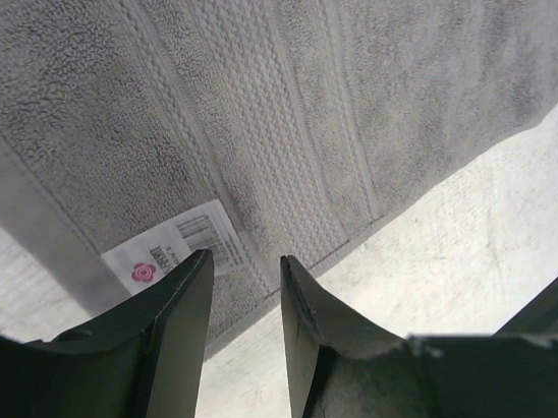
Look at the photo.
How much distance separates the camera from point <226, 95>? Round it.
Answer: Around 15 centimetres.
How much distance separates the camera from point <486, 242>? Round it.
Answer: Around 28 centimetres.
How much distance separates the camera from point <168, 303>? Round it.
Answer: Around 9 centimetres.
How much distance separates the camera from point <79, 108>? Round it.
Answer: Around 13 centimetres.
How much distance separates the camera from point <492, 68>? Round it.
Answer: Around 21 centimetres.
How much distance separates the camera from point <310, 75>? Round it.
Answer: Around 16 centimetres.
